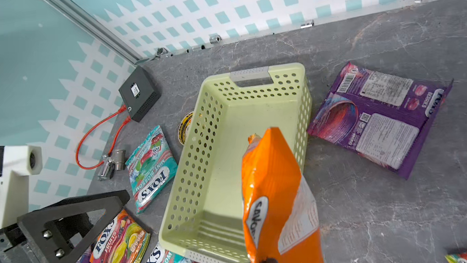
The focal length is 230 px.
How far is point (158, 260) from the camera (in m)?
0.427
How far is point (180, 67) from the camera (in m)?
0.652
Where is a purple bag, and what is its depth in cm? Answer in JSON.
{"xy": [378, 116], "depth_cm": 33.6}
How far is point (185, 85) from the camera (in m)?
0.614
